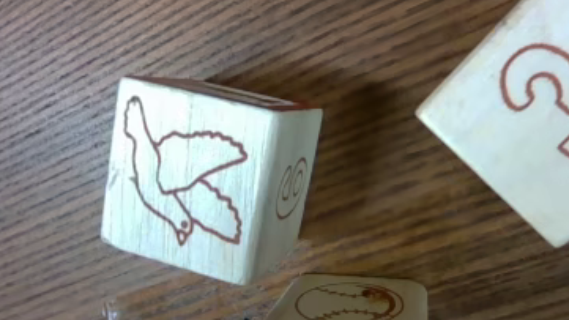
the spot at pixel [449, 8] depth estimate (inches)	3.9
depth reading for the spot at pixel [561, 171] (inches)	2.7
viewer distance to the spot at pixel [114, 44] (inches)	4.8
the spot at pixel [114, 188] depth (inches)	3.6
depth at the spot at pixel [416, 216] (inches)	4.1
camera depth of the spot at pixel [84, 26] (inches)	4.9
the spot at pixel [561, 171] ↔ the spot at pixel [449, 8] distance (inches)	1.7
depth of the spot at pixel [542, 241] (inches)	3.9
